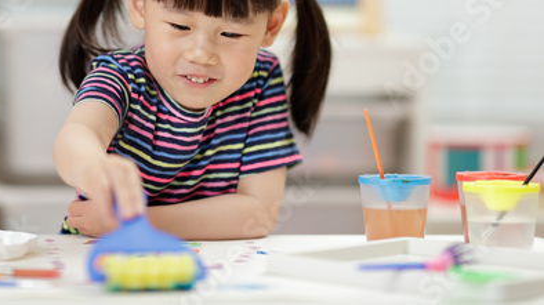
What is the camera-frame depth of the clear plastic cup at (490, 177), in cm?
174.9
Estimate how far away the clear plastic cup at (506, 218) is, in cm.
166.6
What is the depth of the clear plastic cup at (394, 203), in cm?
172.2
